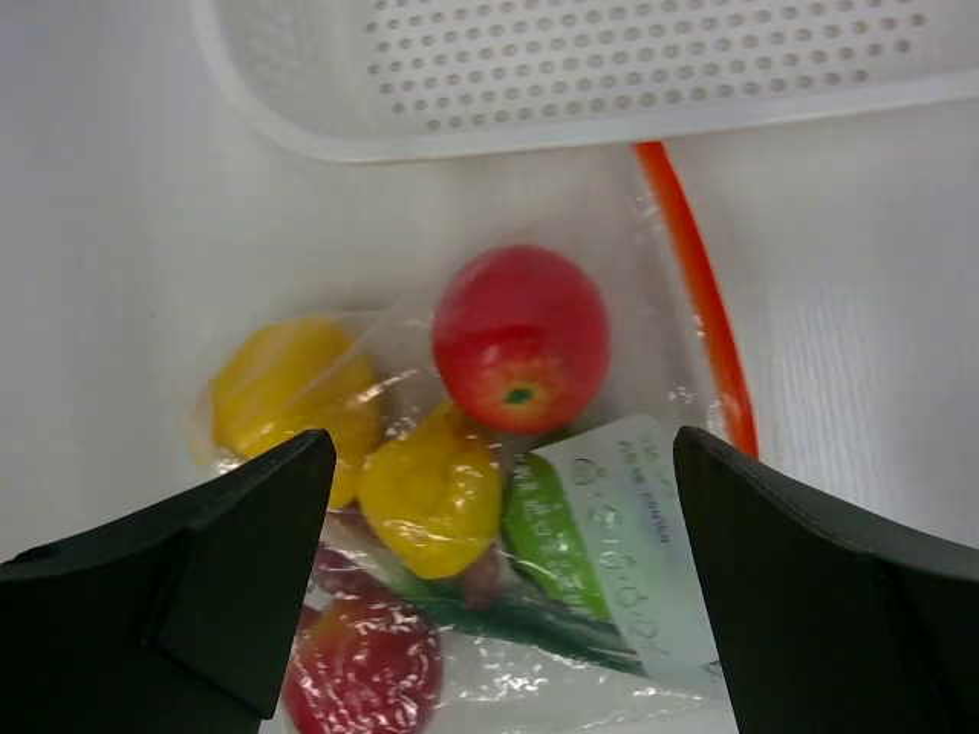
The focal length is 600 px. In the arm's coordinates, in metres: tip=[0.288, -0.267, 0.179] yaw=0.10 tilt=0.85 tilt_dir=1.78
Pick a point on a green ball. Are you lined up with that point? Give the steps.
Green ball: pixel (542, 534)
Going straight down, the gripper lands at: (533, 408)
Error right in the image ≈ 0.004 m
Error up in the image ≈ -0.049 m
Image right, in the arm's axes = (cos(yaw), sin(yaw)) = (cos(0.10), sin(0.10)) = (0.995, 0.100)
Image up, in the arm's axes = (-sin(yaw), cos(yaw)) = (-0.100, 0.995)
Move = error right * image right + error up * image up = 0.004 * (0.995, 0.100) + (-0.049) * (-0.100, 0.995) = (0.009, -0.048) m
Goal = tip + move = (0.288, -0.267) + (0.009, -0.048) = (0.297, -0.315) m
Length of the move = sqrt(0.009^2 + (-0.048)^2) = 0.049 m
Lined up (within 0.02 m)? 0.049 >= 0.02, so no
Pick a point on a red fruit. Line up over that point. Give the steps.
Red fruit: pixel (522, 320)
Going straight down, the gripper lands at: (533, 408)
Error right in the image ≈ -0.004 m
Error up in the image ≈ 0.035 m
Image right, in the arm's axes = (cos(yaw), sin(yaw)) = (cos(0.10), sin(0.10)) = (0.995, 0.100)
Image up, in the arm's axes = (-sin(yaw), cos(yaw)) = (-0.100, 0.995)
Move = error right * image right + error up * image up = -0.004 * (0.995, 0.100) + 0.035 * (-0.100, 0.995) = (-0.007, 0.034) m
Goal = tip + move = (0.288, -0.267) + (-0.007, 0.034) = (0.281, -0.233) m
Length of the move = sqrt((-0.007)^2 + 0.034^2) = 0.035 m
Lined up before the move (within 0.02 m)? 0.035 >= 0.02, so no
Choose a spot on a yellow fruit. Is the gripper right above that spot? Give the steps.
Yellow fruit: pixel (294, 381)
Going straight down, the gripper lands at: (533, 408)
Error right in the image ≈ -0.105 m
Error up in the image ≈ 0.011 m
Image right, in the arm's axes = (cos(yaw), sin(yaw)) = (cos(0.10), sin(0.10)) = (0.995, 0.100)
Image up, in the arm's axes = (-sin(yaw), cos(yaw)) = (-0.100, 0.995)
Move = error right * image right + error up * image up = -0.105 * (0.995, 0.100) + 0.011 * (-0.100, 0.995) = (-0.106, 0.000) m
Goal = tip + move = (0.288, -0.267) + (-0.106, 0.000) = (0.182, -0.267) m
Length of the move = sqrt((-0.106)^2 + 0.000^2) = 0.106 m
Lined up (within 0.02 m)? 0.106 >= 0.02, so no
